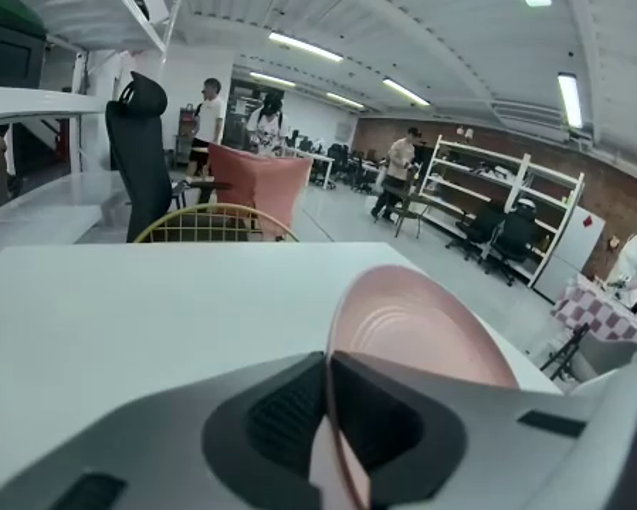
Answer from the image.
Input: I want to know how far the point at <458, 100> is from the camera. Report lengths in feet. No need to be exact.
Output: around 10 ft
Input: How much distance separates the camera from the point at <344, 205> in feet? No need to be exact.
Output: around 13 ft
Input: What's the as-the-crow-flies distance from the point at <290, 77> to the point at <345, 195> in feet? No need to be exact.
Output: around 11 ft
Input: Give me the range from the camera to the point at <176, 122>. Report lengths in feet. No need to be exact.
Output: around 11 ft
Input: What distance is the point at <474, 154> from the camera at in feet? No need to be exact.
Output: around 11 ft
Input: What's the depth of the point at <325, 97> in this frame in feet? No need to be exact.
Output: around 16 ft
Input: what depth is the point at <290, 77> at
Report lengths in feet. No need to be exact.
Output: around 14 ft
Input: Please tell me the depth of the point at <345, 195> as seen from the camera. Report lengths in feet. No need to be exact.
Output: around 15 ft
